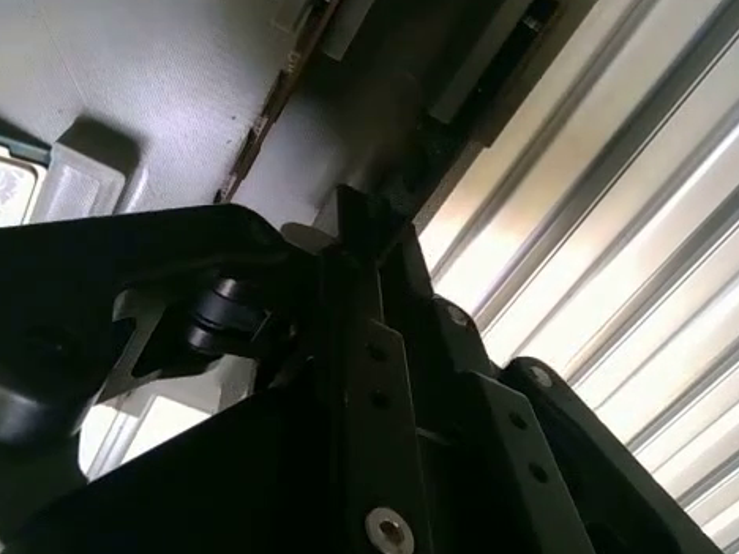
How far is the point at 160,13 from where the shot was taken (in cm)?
13.3

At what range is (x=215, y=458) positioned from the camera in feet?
0.24

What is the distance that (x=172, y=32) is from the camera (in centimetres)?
13.5

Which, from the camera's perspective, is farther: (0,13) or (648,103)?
(648,103)

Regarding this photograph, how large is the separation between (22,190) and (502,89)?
11.5 centimetres

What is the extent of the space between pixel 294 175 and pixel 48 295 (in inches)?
3.43

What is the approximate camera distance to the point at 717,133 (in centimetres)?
16.3

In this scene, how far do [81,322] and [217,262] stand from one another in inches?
1.15

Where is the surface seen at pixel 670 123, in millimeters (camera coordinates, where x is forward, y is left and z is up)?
(161, -76, 39)

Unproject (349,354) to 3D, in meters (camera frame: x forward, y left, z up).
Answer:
(0.088, 0.003, -0.011)

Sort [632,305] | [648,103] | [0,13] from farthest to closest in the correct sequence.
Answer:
1. [632,305]
2. [648,103]
3. [0,13]

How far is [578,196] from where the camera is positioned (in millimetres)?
171

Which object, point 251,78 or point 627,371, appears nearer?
point 251,78

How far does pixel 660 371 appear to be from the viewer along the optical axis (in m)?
0.21

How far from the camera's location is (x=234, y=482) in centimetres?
7.1

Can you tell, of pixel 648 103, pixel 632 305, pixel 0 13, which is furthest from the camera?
pixel 632 305

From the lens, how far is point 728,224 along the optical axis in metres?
0.18

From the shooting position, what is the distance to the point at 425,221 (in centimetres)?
16.2

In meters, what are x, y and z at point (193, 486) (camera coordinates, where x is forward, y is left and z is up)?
(0.068, 0.019, -0.023)

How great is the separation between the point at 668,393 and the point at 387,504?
176 mm

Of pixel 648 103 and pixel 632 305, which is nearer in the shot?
pixel 648 103

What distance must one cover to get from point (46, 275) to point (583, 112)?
13.1 cm

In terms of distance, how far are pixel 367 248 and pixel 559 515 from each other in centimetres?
6.5
